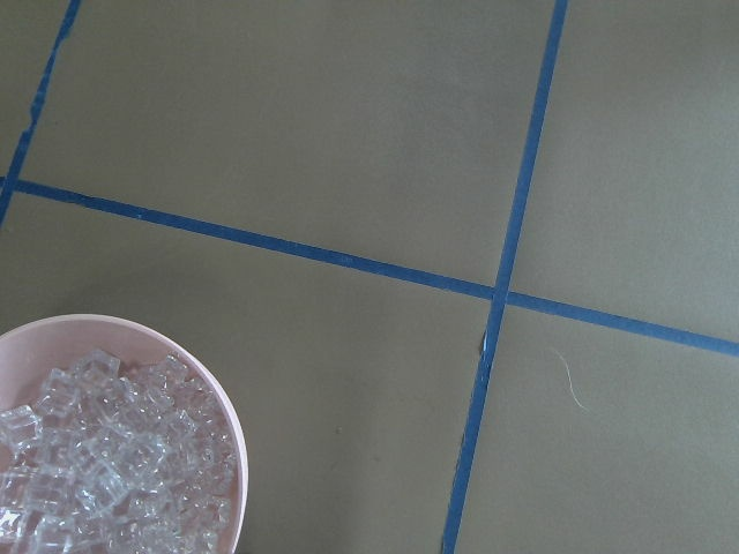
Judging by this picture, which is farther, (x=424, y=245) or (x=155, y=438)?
(x=424, y=245)

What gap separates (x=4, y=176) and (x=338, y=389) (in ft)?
1.061

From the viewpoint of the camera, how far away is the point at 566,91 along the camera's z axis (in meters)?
0.430

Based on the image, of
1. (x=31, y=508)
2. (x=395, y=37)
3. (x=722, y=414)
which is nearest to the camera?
(x=31, y=508)

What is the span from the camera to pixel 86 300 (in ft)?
1.363

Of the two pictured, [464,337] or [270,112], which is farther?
[270,112]

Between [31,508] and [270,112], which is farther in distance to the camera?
[270,112]

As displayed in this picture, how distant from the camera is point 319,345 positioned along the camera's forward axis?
0.405 m

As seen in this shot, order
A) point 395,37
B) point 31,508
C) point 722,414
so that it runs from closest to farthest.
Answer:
1. point 31,508
2. point 722,414
3. point 395,37

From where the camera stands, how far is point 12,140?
1.437ft

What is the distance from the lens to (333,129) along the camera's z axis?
0.431m

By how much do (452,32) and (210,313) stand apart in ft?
0.982

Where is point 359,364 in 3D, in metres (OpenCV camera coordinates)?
(-0.008, 0.067, 0.402)

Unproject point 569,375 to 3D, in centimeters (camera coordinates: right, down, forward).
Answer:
(14.8, 7.5, 39.6)

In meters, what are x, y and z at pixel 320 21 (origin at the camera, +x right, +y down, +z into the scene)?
(-0.042, -0.212, 0.445)

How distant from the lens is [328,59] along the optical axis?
0.440m

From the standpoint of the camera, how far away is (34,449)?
1.162 ft

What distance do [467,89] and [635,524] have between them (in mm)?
351

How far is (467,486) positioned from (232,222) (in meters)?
0.267

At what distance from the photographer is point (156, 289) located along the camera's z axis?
1.362 feet

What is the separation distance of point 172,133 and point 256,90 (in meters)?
0.077

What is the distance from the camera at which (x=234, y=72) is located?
1.446 feet

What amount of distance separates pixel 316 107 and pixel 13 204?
0.844 ft
